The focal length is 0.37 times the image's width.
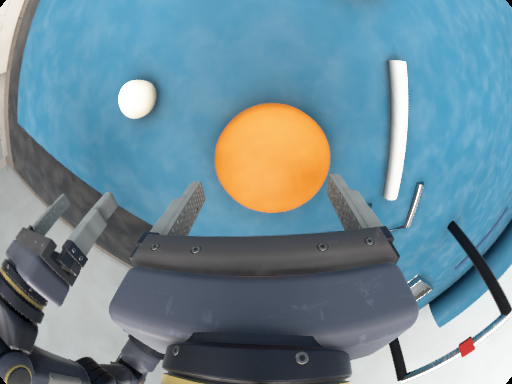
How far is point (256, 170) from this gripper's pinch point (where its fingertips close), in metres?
0.017

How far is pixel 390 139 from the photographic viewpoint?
185 mm

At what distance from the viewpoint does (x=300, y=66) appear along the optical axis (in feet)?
0.514

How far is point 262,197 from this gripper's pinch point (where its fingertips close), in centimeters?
2.5

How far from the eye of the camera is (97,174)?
228 millimetres

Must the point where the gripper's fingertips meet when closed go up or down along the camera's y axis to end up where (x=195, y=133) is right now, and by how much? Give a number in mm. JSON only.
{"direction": "up", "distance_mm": 61}

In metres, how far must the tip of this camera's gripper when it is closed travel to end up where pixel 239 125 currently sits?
0.061

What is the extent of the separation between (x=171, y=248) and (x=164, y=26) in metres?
0.215

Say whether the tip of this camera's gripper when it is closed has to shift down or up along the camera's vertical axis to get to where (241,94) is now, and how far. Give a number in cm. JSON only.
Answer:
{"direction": "up", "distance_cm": 9.5}

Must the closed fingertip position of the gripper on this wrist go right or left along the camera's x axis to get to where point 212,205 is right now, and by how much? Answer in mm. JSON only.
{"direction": "left", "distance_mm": 66}

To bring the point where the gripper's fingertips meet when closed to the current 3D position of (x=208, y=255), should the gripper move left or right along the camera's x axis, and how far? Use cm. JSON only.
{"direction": "left", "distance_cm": 2.6}

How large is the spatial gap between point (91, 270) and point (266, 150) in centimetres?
236.9

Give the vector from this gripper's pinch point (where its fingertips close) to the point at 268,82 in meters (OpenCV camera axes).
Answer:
(0.005, -0.105, 0.004)

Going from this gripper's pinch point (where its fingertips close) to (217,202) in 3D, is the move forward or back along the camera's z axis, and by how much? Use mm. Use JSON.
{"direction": "forward", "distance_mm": 83}

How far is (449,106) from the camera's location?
150 millimetres

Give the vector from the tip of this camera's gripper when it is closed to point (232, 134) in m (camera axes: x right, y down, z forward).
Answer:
(-0.029, -0.049, 0.004)

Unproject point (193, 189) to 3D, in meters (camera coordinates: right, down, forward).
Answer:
(-0.051, -0.002, 0.150)

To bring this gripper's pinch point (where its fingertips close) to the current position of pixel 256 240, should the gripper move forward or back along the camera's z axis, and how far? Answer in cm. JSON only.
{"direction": "back", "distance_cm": 8.8}

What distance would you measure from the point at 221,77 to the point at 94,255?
2.429 meters

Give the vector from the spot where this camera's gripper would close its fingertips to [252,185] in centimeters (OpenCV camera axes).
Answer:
(-1.1, -0.2, 1.5)
